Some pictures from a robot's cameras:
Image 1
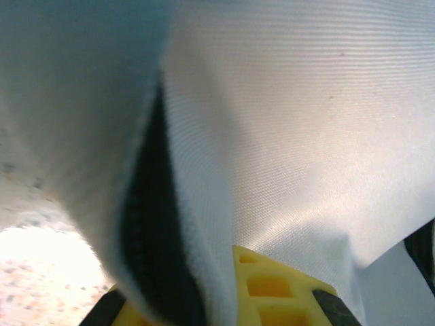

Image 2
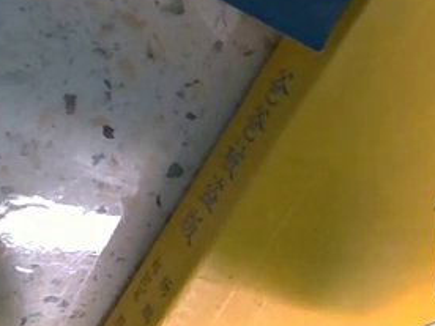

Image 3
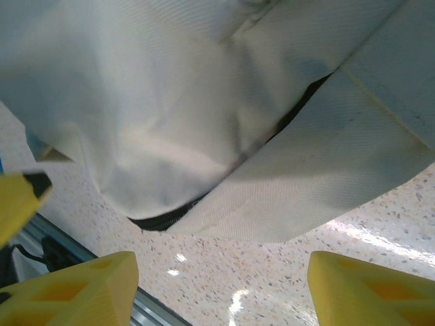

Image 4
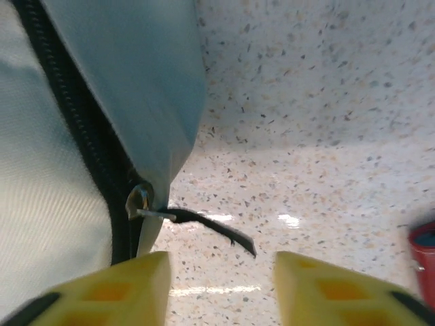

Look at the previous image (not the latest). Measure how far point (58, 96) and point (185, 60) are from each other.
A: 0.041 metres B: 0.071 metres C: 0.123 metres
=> C
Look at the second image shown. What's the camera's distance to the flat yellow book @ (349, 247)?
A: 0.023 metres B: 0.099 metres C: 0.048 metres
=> B
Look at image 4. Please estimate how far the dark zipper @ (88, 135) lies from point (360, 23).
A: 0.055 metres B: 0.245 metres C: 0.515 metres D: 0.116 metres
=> D
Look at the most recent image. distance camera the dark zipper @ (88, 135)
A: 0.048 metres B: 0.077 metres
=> B
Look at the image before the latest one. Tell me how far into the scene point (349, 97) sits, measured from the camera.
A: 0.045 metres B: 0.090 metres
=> B
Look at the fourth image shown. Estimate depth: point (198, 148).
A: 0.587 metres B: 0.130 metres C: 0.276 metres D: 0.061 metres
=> B
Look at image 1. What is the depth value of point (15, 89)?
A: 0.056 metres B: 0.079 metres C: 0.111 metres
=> B
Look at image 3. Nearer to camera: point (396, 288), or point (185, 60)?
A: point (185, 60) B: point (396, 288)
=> B
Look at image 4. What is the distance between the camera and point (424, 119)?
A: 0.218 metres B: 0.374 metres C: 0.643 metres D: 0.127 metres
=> D
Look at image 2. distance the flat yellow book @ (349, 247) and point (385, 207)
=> 0.009 metres
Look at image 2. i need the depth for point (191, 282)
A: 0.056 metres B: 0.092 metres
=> B
